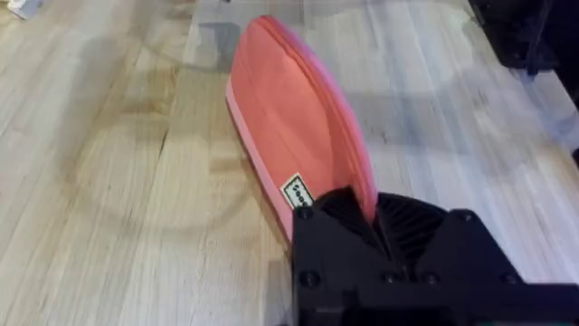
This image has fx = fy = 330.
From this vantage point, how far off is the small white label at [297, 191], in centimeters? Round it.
21 centimeters

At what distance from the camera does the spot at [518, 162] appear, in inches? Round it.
13 inches

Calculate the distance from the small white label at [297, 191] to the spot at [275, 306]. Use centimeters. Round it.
9 centimeters

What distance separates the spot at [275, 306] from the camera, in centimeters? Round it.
24 centimeters

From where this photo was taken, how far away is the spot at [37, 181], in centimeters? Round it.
27 centimeters

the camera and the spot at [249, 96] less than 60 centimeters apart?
yes

